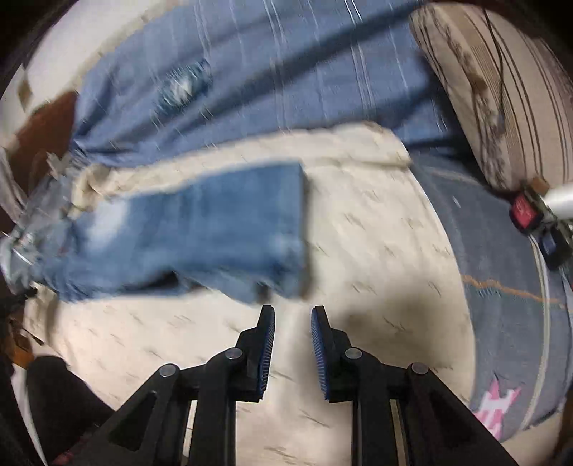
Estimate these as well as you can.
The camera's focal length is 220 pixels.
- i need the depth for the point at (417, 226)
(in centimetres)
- 21.3 centimetres
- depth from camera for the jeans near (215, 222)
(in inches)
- 8.5 inches
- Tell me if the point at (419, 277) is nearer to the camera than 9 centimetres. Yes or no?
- no
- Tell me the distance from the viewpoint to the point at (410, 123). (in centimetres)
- 31.4 centimetres
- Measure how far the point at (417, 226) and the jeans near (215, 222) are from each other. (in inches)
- 8.5 inches
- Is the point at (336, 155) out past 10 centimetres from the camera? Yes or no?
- yes
